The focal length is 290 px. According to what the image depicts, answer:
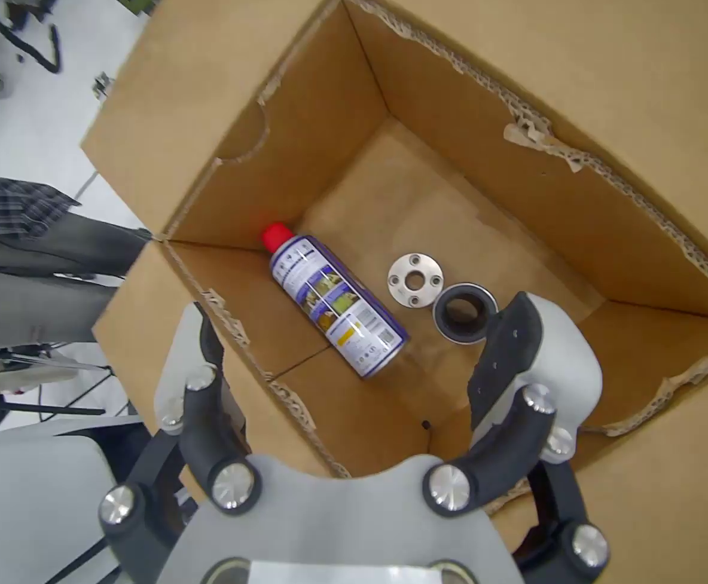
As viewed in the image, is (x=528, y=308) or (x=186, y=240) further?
(x=186, y=240)

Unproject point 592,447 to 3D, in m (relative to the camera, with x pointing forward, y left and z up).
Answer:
(0.145, -0.128, -0.084)

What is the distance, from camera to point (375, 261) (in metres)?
0.330

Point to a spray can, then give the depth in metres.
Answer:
[334, 303], 0.281 metres

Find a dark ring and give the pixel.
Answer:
[466,311]

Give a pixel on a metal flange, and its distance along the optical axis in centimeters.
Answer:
(415, 280), 30.3 centimeters

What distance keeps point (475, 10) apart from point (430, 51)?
2.9 cm

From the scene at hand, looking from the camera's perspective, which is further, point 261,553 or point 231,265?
point 231,265

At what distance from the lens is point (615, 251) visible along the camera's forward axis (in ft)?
0.591

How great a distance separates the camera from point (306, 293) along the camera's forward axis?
0.292 m

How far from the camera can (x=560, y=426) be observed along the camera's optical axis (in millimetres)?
68

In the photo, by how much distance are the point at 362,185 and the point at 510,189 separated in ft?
0.528

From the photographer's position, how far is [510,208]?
0.878 feet

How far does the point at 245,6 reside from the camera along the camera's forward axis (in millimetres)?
191

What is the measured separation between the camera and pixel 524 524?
15.3 cm

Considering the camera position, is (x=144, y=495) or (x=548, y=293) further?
(x=548, y=293)

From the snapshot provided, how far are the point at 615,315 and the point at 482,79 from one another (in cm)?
21.2

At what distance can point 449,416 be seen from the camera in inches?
12.10

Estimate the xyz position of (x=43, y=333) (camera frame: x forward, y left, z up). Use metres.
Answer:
(0.584, 0.683, -0.092)

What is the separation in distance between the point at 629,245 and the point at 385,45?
20.6 cm
